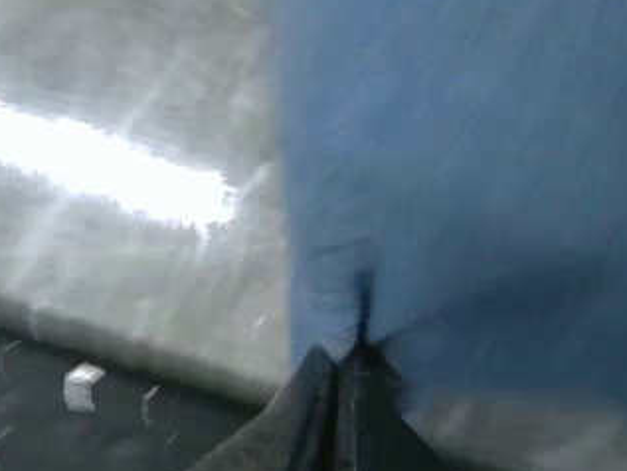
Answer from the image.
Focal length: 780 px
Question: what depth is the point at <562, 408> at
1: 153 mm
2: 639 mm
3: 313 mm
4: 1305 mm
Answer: 1: 153 mm

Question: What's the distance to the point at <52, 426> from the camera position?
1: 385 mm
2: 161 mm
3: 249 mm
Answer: 2: 161 mm

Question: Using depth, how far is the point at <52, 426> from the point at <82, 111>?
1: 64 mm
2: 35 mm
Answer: 1: 64 mm

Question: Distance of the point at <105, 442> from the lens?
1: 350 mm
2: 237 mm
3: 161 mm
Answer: 3: 161 mm

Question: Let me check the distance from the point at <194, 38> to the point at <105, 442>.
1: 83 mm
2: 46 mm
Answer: 1: 83 mm

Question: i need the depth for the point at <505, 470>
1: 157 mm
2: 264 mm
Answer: 1: 157 mm

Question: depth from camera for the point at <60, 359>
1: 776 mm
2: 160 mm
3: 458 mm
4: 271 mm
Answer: 2: 160 mm

